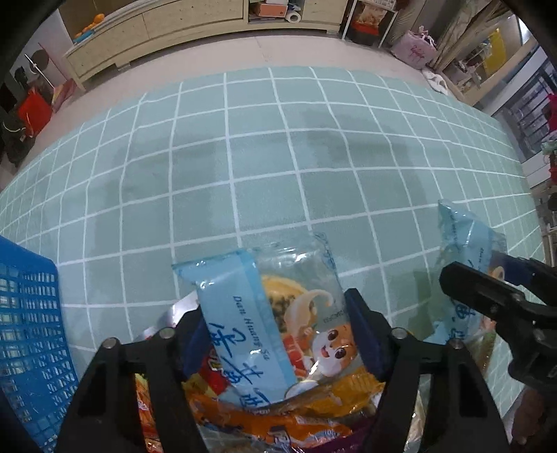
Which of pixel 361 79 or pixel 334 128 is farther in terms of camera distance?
pixel 361 79

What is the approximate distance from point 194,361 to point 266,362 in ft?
0.105

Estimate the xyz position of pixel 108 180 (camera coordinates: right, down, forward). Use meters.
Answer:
(-0.144, -0.044, 0.130)

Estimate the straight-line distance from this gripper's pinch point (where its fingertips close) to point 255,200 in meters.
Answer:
0.059

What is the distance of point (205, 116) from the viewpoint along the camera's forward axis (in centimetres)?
14.9

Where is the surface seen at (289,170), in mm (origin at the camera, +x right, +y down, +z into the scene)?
(5, -44, 145)

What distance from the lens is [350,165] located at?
151 mm

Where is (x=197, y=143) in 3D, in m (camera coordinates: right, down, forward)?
(-0.064, -0.068, 0.143)

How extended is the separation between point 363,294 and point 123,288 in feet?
0.537

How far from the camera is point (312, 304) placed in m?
0.095

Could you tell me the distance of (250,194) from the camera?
13.8cm

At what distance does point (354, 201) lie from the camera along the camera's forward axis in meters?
0.145

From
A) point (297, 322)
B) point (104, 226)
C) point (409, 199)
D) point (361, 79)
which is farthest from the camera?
point (361, 79)

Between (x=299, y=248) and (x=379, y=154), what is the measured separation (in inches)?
4.58

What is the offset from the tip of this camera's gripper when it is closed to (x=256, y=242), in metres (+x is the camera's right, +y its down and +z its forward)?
(-0.016, -0.029, 0.001)

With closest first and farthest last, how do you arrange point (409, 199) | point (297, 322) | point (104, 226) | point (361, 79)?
1. point (297, 322)
2. point (104, 226)
3. point (409, 199)
4. point (361, 79)

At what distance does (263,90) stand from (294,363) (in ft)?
0.673

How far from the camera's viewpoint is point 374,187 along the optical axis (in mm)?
149

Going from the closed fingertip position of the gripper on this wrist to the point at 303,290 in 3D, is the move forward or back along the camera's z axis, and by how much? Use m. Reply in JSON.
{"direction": "back", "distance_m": 0.034}

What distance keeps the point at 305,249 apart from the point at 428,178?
14.6 cm

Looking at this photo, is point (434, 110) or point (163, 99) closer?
point (163, 99)

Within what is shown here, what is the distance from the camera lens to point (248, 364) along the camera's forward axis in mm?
82

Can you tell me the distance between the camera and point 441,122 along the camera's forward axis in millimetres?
185

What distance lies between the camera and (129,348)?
0.199 ft

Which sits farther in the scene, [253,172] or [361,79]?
[361,79]

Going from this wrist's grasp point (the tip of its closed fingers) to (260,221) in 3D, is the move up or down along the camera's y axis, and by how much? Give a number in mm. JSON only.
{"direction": "up", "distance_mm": 42}

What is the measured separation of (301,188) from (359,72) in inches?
7.15
